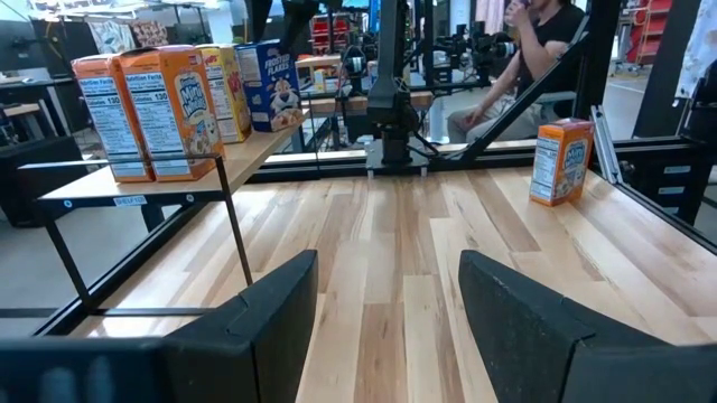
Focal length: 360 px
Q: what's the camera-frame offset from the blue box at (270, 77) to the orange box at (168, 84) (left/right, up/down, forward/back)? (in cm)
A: 4.4 centimetres left; 7.3 centimetres down; 19.3 centimetres back
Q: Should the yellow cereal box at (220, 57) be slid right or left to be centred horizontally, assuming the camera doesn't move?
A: right
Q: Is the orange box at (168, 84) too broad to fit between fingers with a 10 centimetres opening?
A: no
